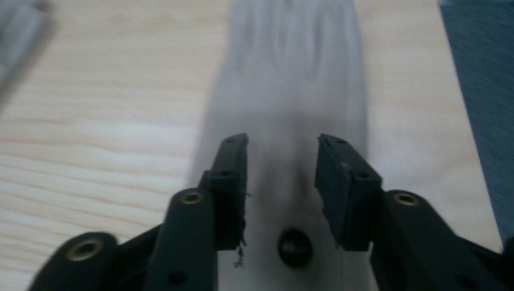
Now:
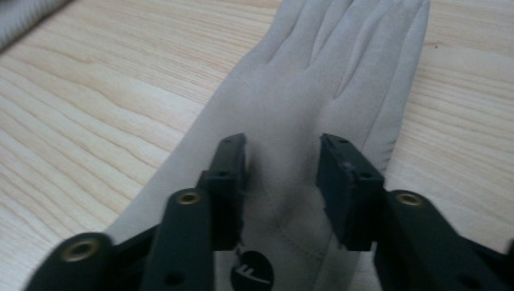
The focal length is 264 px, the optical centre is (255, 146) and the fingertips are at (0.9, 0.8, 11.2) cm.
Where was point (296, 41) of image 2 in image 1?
[258, 48]
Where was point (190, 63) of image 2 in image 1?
[169, 93]
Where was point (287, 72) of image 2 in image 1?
[260, 78]
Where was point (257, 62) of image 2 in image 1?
[231, 72]
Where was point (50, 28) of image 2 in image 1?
[16, 101]
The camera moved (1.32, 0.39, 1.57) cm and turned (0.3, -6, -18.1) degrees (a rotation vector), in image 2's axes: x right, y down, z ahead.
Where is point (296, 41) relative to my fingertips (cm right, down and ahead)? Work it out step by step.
Same point in image 1: (258, 48)
Lens distortion: small
Without the rotation = (258, 48) rotated by (-0.3, 6, 18.1) degrees = (316, 59)
Disparity in x = 316 − 296 = 20 px
Pixels from centre = 316 − 255 = 61 px
Depth = (focal length × move right − pixels from centre × move ahead) ÷ disparity = (264 × 1.32 − 61 × 1.57) ÷ 20 = (348.48 − 95.77) ÷ 20 = 252.71 ÷ 20 = 12.6 cm
Right of the camera = (x − centre x) × depth ÷ focal length = (296 − 255) × 12.6 ÷ 264 = 2.0 cm
Down from the camera = (y − centre y) × depth ÷ focal length = (41 − 146) × 12.6 ÷ 264 = -5.0 cm
From the fingertips = (right, down, depth) − fingertips = (2.0, -5.0, 12.6) − (0.9, 0.8, 11.2) = (1.1, -5.8, 1.4) cm
Between the fingers? no
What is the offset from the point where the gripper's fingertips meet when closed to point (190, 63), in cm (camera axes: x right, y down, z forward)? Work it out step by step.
Same point in image 1: (169, 93)
Lens distortion: small
Without the rotation = (169, 93) rotated by (-0.3, 6, 18.1) degrees = (218, 76)
Disparity in x = 218 − 190 = 28 px
Pixels from centre = 218 − 255 = -37 px
Depth = (focal length × move right − pixels from centre × move ahead) ÷ disparity = (264 × 1.32 − (-37) × 1.57) ÷ 28 = (348.48 − (-58.09)) ÷ 28 = 406.57 ÷ 28 = 14.5 cm
Right of the camera = (x − centre x) × depth ÷ focal length = (190 − 255) × 14.5 ÷ 264 = -3.6 cm
Down from the camera = (y − centre y) × depth ÷ focal length = (63 − 146) × 14.5 ÷ 264 = -4.6 cm
From the fingertips = (right, down, depth) − fingertips = (-3.6, -4.6, 14.5) − (0.9, 0.8, 11.2) = (-4.5, -5.4, 3.3) cm
Between the fingers? no
